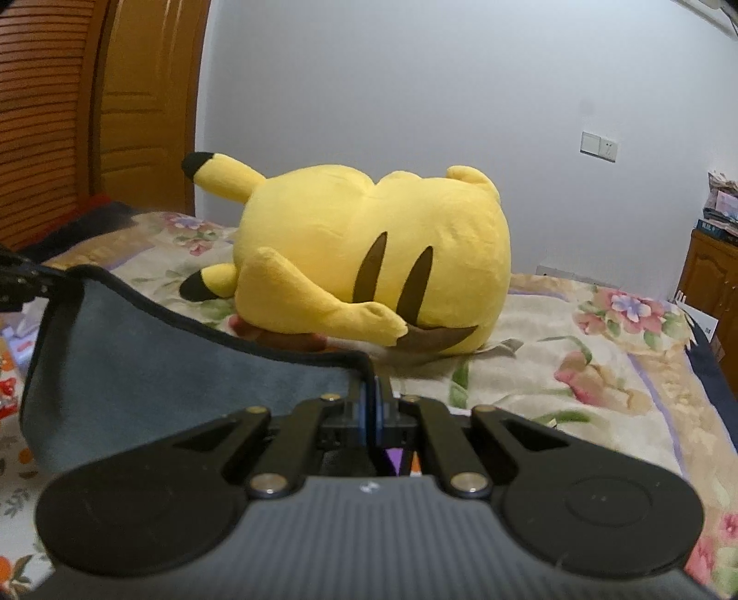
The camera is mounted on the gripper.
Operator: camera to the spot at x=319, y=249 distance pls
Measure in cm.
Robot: 40.6 cm.
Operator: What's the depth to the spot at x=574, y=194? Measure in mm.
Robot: 1205 mm.
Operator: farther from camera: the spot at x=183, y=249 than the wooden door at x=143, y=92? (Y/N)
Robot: N.
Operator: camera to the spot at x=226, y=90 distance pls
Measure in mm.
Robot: 1446 mm.
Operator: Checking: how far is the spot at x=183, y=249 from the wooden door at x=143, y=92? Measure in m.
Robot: 1.194 m.
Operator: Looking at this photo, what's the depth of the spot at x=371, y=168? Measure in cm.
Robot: 142.9 cm.
